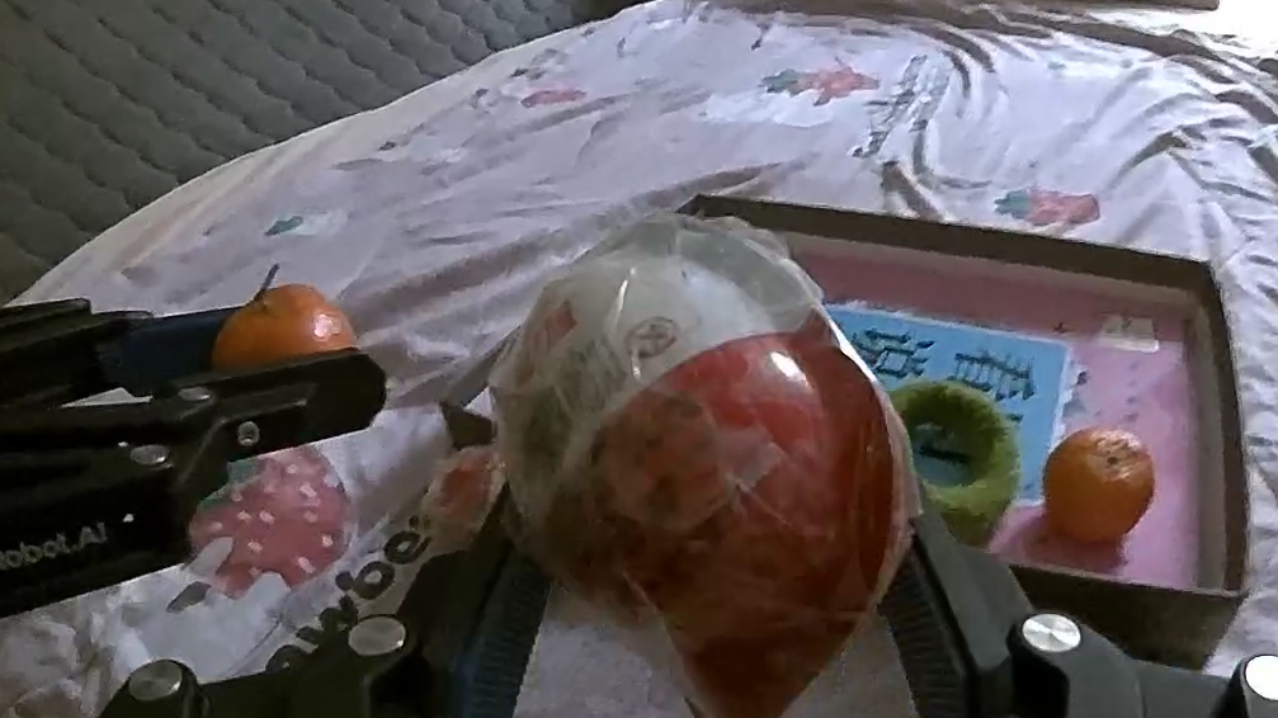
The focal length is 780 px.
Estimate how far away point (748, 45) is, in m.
0.852
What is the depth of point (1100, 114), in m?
0.595
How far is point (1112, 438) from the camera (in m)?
0.235
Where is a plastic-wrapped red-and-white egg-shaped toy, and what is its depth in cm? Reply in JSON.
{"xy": [704, 476], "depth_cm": 8.2}
